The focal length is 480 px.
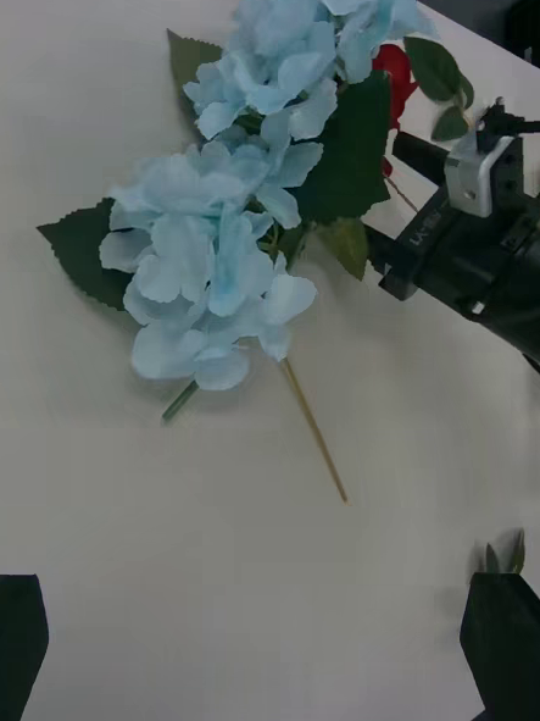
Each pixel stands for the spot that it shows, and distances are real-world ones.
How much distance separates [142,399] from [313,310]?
154mm

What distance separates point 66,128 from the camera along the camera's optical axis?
0.27 m

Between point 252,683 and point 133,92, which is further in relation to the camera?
point 252,683

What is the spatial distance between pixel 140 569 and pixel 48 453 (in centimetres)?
9.5

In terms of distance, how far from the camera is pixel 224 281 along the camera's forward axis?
0.25m

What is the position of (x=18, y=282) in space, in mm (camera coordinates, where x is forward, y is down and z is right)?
(259, -43, -139)

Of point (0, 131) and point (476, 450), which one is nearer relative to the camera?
point (0, 131)

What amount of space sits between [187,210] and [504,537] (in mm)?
491

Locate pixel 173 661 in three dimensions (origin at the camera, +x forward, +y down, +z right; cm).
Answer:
(31.0, 19.6, -6.3)

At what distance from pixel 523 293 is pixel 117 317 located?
0.821 feet

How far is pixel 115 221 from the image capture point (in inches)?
10.99

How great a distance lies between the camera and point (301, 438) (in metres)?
0.37

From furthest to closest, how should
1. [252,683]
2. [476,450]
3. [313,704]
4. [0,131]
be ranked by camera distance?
[476,450]
[313,704]
[252,683]
[0,131]

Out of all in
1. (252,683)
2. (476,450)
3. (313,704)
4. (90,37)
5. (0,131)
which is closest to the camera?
(0,131)

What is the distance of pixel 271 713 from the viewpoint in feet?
1.16

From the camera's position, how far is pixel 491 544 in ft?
1.70

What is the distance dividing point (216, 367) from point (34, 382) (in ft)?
0.34

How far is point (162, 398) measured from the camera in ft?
1.01

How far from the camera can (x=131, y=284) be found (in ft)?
0.86

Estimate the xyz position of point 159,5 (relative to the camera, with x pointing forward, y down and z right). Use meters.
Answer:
(0.306, -0.235, -0.073)

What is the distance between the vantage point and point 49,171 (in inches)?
10.57

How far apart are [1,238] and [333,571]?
0.34m

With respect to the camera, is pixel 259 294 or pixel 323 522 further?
pixel 323 522
